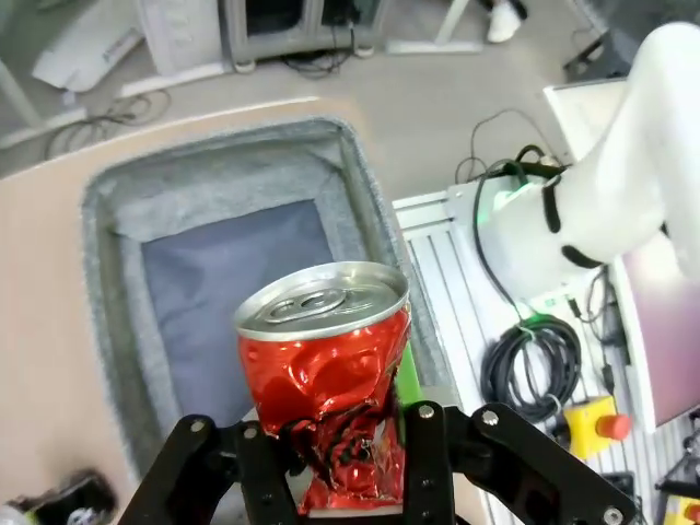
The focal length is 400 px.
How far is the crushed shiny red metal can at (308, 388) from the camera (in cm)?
12.3
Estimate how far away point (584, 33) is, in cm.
189.7
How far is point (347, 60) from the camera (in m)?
1.456
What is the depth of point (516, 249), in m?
0.461
